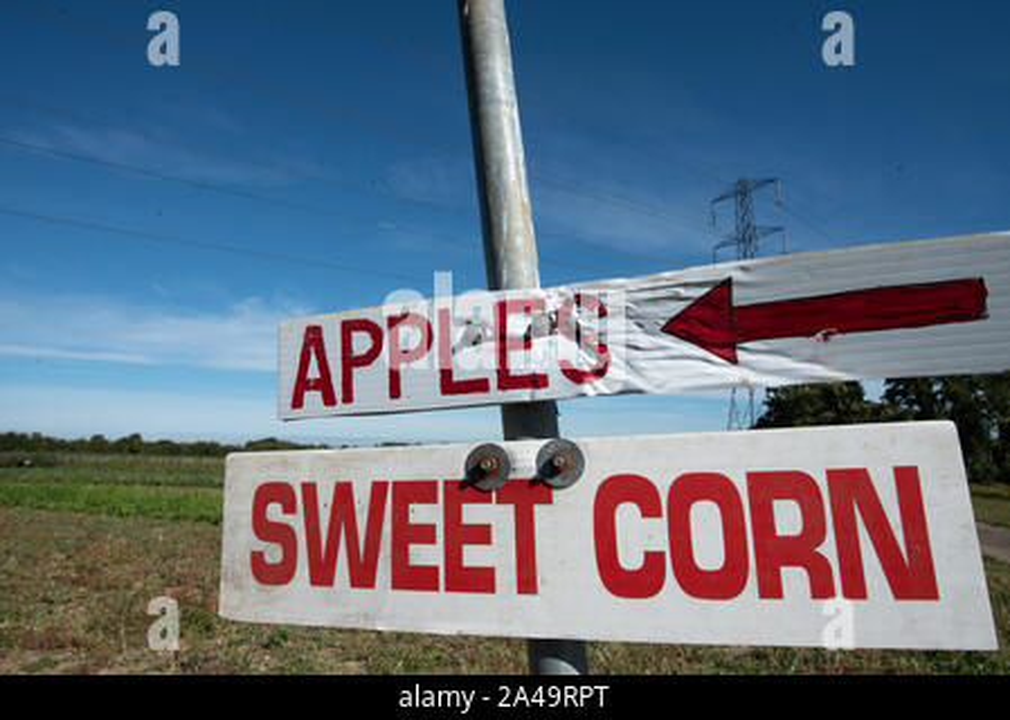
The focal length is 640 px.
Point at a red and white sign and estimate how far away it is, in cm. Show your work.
Pixel: (626, 538)
Endpoints: (228, 538), (977, 538)
Apparent size = 977 − 228 = 749 px
Physical size ≈ 88.0 cm
Distance = focal length × physical size ÷ apparent size = 640 × 88.0 ÷ 749 = 75.2 cm
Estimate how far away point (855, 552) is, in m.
0.694
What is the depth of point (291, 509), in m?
0.906
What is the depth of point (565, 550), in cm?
77.2
